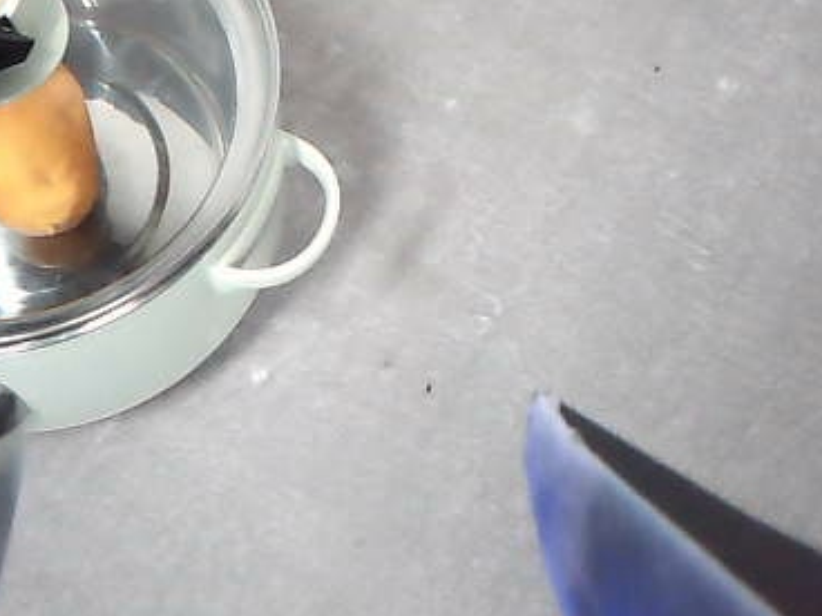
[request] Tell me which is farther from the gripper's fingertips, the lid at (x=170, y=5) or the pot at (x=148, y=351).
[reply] The lid
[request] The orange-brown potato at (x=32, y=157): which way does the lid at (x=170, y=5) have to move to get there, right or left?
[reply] Left
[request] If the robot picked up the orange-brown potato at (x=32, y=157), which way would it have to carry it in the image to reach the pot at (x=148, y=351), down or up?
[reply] Down
